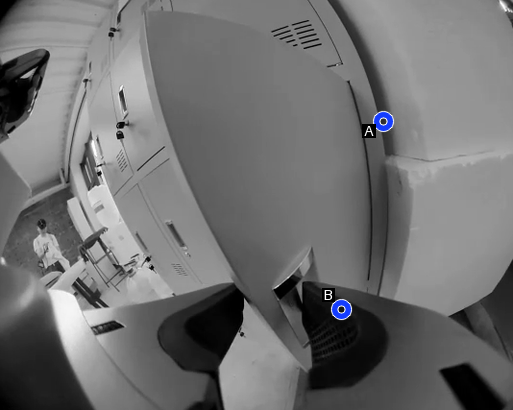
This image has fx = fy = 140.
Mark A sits 0.186 m from the camera.
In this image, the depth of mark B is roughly 0.050 m.
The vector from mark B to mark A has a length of 0.308 m.
